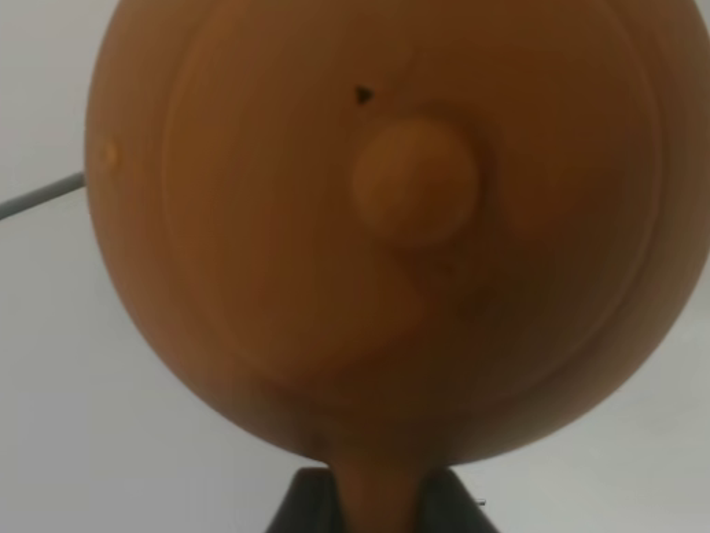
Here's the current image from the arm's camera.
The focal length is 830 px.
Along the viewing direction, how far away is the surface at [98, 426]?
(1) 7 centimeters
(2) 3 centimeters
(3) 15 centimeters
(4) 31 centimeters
(4)
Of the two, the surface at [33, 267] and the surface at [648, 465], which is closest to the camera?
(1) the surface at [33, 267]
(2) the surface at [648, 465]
(2)
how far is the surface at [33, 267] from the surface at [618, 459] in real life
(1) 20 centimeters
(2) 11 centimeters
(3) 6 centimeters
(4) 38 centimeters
(1)
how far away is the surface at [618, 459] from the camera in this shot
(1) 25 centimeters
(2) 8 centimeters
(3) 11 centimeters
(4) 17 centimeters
(1)
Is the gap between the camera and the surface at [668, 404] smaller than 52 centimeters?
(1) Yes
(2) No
(1)
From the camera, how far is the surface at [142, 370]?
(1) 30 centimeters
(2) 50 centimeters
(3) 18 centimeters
(1)
